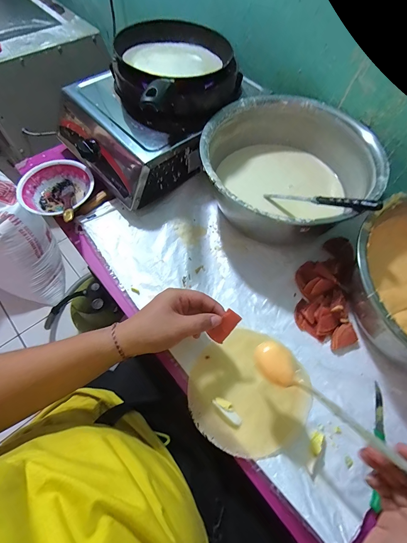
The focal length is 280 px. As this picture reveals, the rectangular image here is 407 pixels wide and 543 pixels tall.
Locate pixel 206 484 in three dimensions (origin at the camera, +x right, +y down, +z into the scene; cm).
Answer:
(0.4, 29.1, 37.6)

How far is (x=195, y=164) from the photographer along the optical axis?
550mm

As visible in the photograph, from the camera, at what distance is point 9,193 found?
2.848 ft

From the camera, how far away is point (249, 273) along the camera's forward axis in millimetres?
491

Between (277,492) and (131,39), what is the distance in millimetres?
766

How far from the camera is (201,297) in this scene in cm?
37.1

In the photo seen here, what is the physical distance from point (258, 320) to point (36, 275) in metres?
0.917

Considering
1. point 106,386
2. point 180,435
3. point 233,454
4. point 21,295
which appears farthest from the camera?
point 21,295

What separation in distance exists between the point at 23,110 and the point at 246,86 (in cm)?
88.1

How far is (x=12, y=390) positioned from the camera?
0.322 meters

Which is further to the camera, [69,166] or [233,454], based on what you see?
[69,166]

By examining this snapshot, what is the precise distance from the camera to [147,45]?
1.766ft

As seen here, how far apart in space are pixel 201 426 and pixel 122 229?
35.9cm

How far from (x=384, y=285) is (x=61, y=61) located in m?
1.116

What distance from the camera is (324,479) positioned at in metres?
0.352

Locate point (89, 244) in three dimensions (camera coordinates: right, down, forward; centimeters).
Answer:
(-20.9, -4.9, 50.6)

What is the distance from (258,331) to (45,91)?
3.629 feet

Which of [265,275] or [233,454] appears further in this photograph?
[265,275]

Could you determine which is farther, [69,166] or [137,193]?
[69,166]

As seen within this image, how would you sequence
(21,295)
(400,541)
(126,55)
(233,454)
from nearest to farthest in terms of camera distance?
1. (400,541)
2. (233,454)
3. (126,55)
4. (21,295)

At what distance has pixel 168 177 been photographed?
1.711 ft

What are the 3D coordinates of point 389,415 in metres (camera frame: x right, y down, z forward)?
(0.262, 0.203, 0.388)

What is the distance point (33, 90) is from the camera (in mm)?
932
